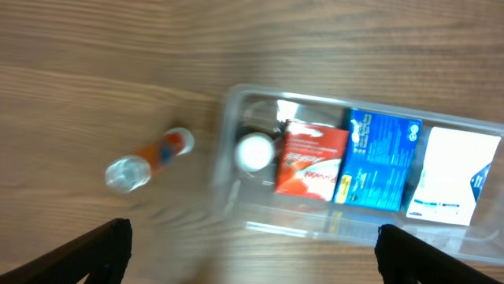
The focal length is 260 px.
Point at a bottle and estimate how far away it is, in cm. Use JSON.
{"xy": [130, 172], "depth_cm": 20.3}
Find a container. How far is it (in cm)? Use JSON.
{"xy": [276, 213], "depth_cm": 35.3}
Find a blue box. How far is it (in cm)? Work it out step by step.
Location: (383, 134)
Endpoints: (368, 206), (386, 115)
Size in the image = sqrt((386 - 368)^2 + (206 - 115)^2) = 93 px
Actual size: about 11.1 cm
Distance = focal length * actual size / size in the image = 260 * 11.1 / 93 = 31.0 cm
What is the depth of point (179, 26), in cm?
31.0
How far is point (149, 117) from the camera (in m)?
0.331
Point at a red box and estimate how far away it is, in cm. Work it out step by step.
Location: (313, 147)
Endpoints: (304, 197), (318, 125)
Size in the image = sqrt((318 - 304)^2 + (197 - 125)^2) = 73 px
Actual size: about 8.8 cm
Distance = focal length * actual size / size in the image = 260 * 8.8 / 73 = 31.3 cm
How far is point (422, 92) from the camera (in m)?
0.318
